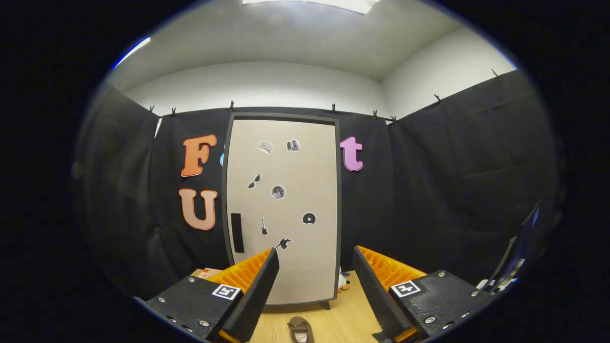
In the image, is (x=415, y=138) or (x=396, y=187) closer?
(x=415, y=138)

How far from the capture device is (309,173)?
518mm

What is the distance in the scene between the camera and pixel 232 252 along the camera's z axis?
42.2 cm

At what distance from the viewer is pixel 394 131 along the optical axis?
116.6cm

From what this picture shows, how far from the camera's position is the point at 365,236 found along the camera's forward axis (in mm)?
1042

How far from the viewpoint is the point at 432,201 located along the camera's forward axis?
0.772m

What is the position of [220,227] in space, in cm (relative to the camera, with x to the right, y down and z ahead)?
(-55.2, 40.0, 92.5)

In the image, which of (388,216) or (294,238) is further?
(388,216)

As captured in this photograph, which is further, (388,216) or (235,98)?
(235,98)

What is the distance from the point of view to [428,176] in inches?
32.93

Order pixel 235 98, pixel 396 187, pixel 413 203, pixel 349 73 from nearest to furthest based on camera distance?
1. pixel 413 203
2. pixel 396 187
3. pixel 235 98
4. pixel 349 73

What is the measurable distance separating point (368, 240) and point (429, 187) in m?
0.600

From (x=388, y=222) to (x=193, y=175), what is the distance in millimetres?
1444

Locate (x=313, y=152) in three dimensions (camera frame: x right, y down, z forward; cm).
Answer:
(2.7, -7.2, 53.2)

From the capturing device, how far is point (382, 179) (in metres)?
1.154

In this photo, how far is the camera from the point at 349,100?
5.347 feet

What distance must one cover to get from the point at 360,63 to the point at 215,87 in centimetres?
172.6

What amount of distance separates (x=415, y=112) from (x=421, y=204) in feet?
2.470

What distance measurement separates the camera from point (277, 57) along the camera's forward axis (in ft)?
5.154

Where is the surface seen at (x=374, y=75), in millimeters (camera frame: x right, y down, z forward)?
(918, -1522, 1775)

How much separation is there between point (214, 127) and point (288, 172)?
35.92 inches

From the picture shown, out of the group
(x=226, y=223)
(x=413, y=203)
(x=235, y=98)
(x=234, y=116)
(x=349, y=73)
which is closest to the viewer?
(x=226, y=223)

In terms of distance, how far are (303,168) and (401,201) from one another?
0.881 metres
